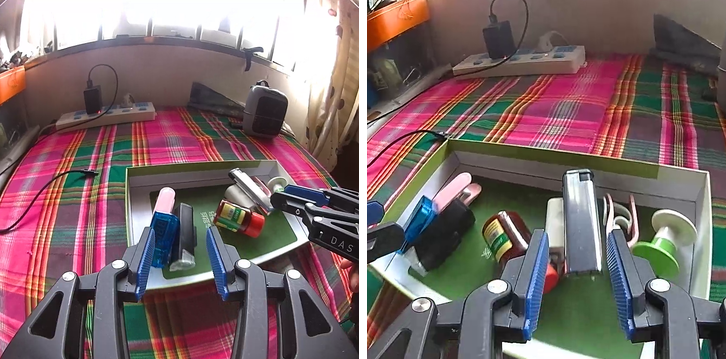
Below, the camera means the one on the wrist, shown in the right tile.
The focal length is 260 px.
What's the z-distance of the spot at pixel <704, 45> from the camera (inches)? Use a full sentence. The z-distance from the camera to the spot at pixel <704, 45> is 12.1 inches.
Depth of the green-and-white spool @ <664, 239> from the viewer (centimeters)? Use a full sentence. The z-distance from the camera to the green-and-white spool @ <664, 239> is 14.0 centimeters.
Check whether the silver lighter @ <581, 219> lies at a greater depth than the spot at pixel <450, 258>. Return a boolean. false
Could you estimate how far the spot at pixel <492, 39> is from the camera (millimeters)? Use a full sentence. From the lens, the spot at pixel <492, 39> is about 409 millimeters away.
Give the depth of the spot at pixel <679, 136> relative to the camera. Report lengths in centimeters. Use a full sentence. The spot at pixel <679, 136> has a depth from the camera of 24.2 centimeters.
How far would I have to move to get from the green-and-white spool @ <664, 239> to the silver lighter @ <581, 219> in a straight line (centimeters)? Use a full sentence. The actual distance between the green-and-white spool @ <664, 239> and the silver lighter @ <581, 219> is close to 5.4 centimeters.
